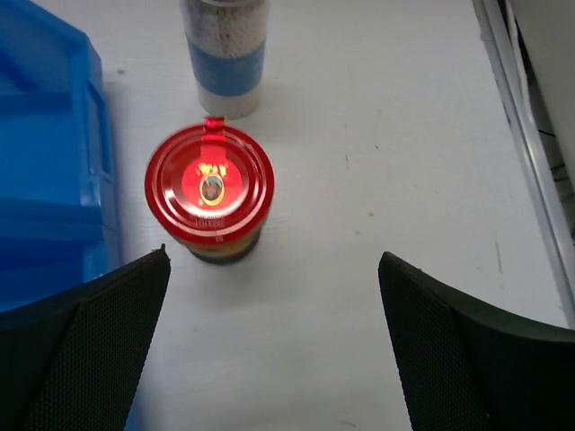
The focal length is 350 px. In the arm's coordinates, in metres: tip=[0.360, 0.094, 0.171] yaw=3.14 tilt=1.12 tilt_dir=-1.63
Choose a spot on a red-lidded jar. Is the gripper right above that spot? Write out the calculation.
Red-lidded jar: pixel (210, 174)
Spot straight below the gripper: (258, 282)
Error right in the image ≈ -0.030 m
Error up in the image ≈ 0.046 m
Image right, in the arm's axes = (cos(yaw), sin(yaw)) = (cos(3.14), sin(3.14)) = (-1.000, 0.002)
Image up, in the arm's axes = (-sin(yaw), cos(yaw)) = (-0.002, -1.000)
Move = error right × image right + error up × image up = -0.030 × (-1.000, 0.002) + 0.046 × (-0.002, -1.000) = (0.030, -0.046) m
Target = tip + move = (0.360, 0.094) + (0.030, -0.046) = (0.390, 0.048) m
Distance to move = √(0.030² + (-0.046)²) = 0.055 m
Lined up (within 0.02 m)? 0.055 ≥ 0.02, so no
